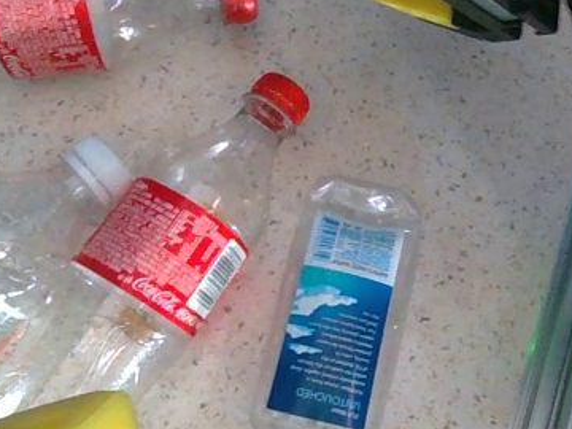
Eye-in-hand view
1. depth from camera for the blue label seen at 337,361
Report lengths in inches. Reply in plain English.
The camera is separated from the blue label seen at 337,361 by 10.1 inches.
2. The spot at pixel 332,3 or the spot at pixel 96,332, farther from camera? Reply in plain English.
Of the spot at pixel 332,3 and the spot at pixel 96,332, the one farther from the camera is the spot at pixel 332,3.
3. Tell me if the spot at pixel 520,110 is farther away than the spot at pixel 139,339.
yes
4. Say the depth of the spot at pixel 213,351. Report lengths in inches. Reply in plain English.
In this image, the depth of the spot at pixel 213,351 is roughly 12.1 inches.
